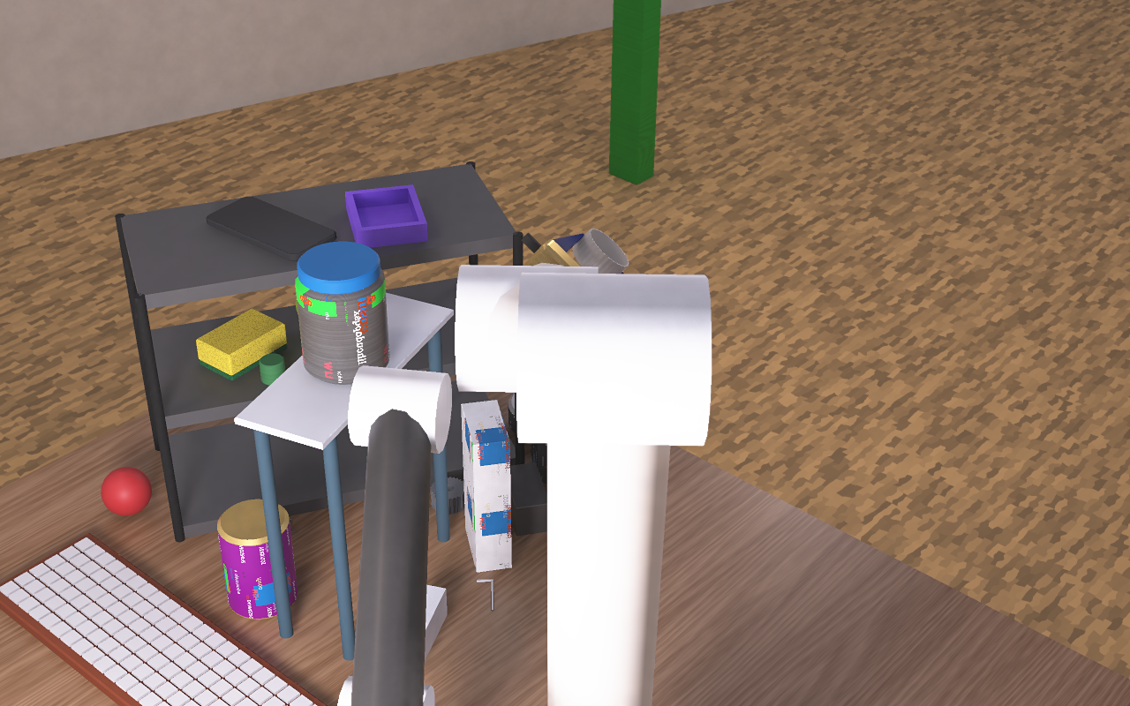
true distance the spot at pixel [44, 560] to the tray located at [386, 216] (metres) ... 0.5
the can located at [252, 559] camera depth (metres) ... 1.6
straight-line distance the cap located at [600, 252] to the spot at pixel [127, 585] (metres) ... 0.6
